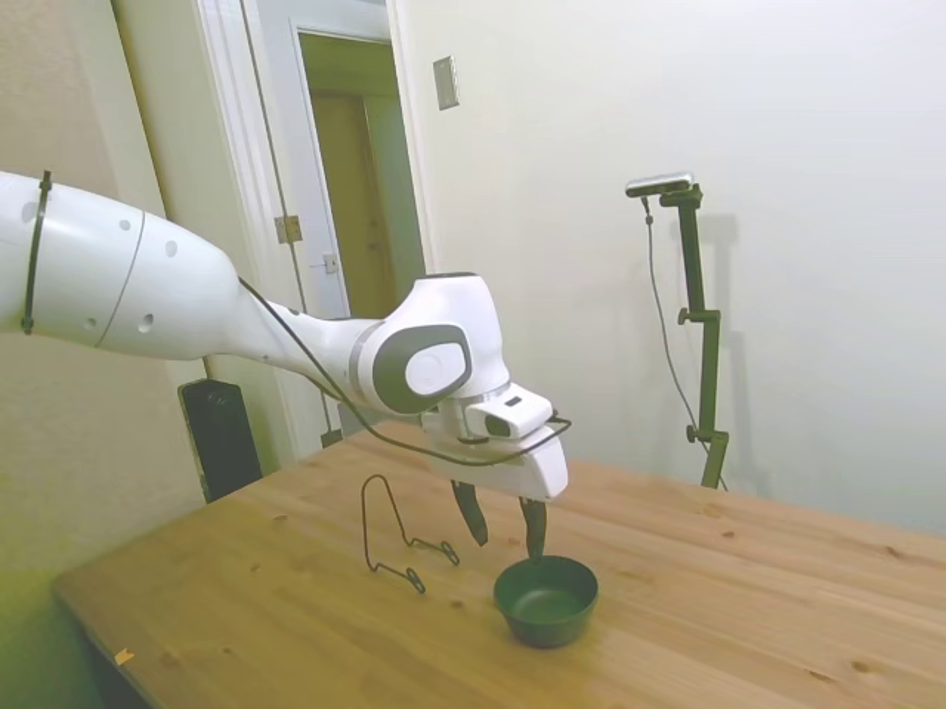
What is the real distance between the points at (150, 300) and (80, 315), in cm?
4.3
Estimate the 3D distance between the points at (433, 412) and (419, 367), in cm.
18.0
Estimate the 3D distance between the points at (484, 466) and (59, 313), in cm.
43.1
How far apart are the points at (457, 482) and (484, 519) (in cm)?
6.3
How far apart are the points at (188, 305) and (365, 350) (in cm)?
17.5
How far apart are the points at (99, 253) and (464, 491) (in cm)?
47.3
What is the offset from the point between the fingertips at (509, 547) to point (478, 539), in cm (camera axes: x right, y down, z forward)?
-3.8, -0.3, 1.9
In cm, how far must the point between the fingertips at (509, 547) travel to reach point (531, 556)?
4.6
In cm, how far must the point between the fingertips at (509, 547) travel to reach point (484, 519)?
4.8
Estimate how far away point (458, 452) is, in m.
0.693
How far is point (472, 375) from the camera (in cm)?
61.6
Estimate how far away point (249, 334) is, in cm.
56.2
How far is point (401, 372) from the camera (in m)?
0.545
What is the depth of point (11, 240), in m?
0.363
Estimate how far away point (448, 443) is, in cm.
70.5
